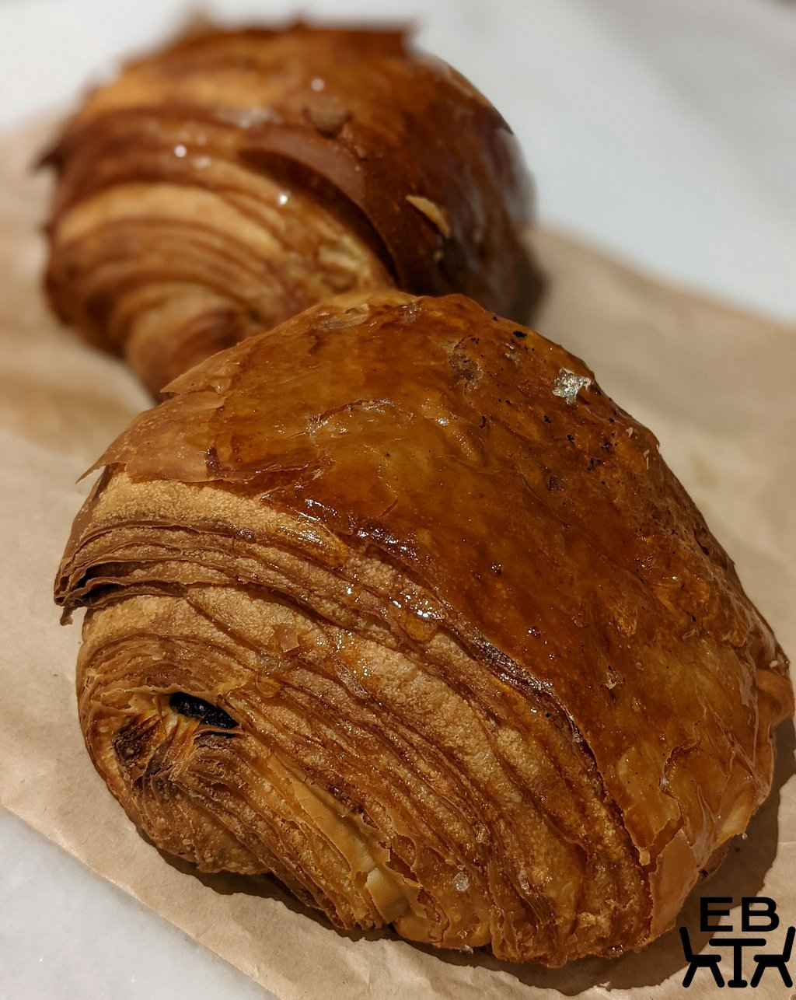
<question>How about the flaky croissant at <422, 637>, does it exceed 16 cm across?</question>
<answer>No</answer>
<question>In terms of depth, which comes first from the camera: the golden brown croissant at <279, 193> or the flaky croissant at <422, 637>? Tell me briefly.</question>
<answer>The flaky croissant.</answer>
